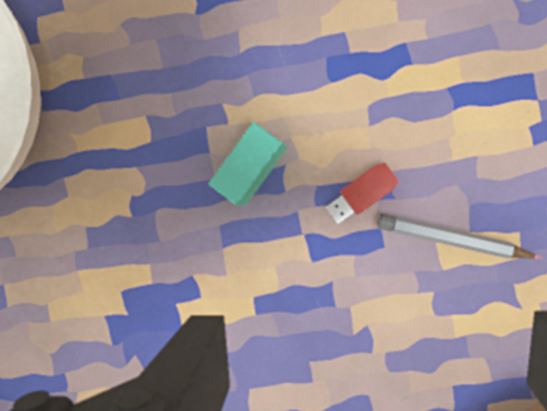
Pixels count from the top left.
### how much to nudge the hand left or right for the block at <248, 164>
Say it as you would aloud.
six centimetres to the left

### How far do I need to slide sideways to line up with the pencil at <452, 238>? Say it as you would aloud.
six centimetres to the right

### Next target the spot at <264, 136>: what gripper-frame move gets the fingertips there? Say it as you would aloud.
five centimetres to the left, four centimetres up, fifteen centimetres forward

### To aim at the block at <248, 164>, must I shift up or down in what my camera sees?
up

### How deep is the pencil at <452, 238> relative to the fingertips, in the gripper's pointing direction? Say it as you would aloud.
fourteen centimetres

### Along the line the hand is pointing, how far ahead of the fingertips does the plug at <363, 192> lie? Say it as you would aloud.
fifteen centimetres

